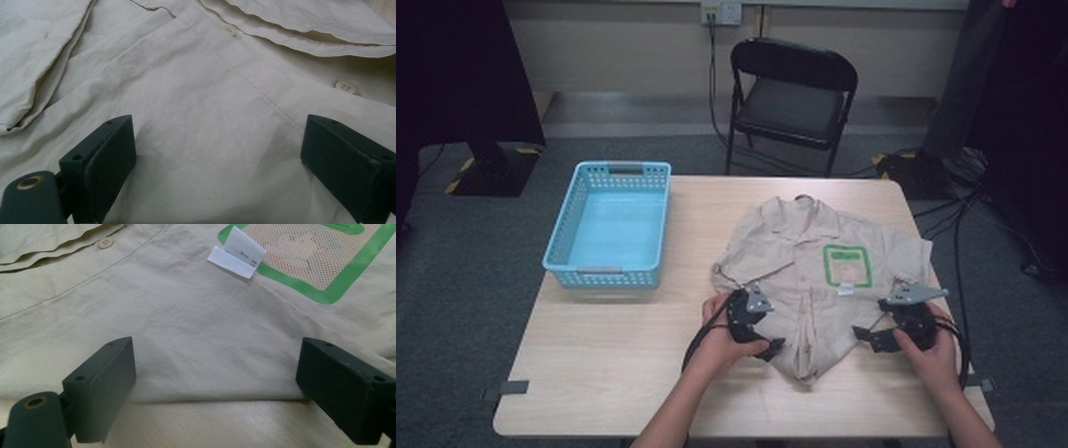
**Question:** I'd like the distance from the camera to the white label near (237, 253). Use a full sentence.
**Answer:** From the viewpoint of this photo, the white label near (237, 253) is 12.4 cm away.

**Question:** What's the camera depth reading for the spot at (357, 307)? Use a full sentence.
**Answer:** From the viewpoint of this photo, the spot at (357, 307) is 11.6 cm away.

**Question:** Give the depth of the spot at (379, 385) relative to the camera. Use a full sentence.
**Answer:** The range from the camera to the spot at (379, 385) is 5.5 cm.

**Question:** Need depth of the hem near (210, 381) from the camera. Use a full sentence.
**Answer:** The depth of the hem near (210, 381) is 9.7 cm.

